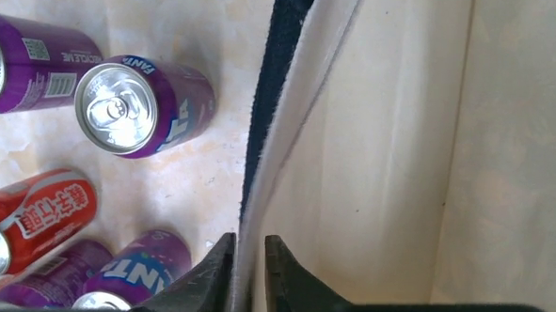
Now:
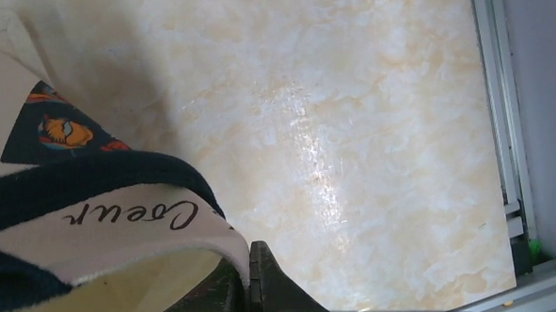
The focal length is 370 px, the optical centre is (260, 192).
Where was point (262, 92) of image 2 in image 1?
out of view
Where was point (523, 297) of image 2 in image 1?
out of view
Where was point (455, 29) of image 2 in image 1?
out of view
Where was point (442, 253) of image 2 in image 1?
out of view
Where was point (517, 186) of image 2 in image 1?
out of view
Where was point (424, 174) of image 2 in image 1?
out of view
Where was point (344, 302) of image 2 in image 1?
out of view
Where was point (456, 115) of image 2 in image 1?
out of view
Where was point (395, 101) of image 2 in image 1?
out of view
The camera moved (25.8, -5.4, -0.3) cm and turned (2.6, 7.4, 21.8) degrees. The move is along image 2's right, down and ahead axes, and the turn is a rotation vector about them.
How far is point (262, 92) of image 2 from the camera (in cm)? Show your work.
Same point in image 1: out of view, so can't triangulate
Estimated depth ~ 32.6 cm
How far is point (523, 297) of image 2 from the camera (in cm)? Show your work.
Same point in image 1: out of view, so can't triangulate
Estimated depth ~ 39.8 cm
